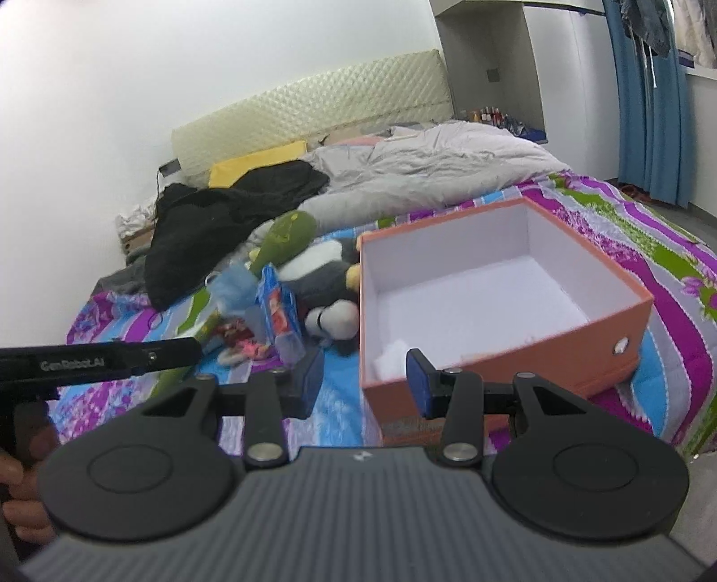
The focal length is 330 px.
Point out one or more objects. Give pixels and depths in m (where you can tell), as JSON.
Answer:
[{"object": "yellow pillow", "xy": [255, 159]}, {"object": "blue packet", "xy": [280, 314], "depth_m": 0.463}, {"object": "green plush", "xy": [287, 237], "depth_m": 0.586}]

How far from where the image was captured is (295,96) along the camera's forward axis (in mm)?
1801

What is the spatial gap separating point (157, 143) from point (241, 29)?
0.968 m

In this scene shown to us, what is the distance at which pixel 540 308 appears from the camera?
452 millimetres

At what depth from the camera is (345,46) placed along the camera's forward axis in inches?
68.52

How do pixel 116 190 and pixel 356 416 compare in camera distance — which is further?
pixel 116 190

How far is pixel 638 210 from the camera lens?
0.594 meters

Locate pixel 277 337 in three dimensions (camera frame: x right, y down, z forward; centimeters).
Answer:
(-12.1, 8.5, 44.7)

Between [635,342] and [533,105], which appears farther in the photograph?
[533,105]

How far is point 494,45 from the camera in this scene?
169.1cm

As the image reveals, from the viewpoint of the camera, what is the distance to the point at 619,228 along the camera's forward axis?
1.779 feet

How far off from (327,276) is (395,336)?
0.144 m

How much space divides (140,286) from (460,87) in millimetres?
2082

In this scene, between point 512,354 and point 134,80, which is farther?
point 134,80

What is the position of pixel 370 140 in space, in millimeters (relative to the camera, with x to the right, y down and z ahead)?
(29, -593, 1373)

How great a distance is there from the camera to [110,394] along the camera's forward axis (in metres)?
0.506

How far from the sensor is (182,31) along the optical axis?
60.11 inches

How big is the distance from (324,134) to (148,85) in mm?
1346
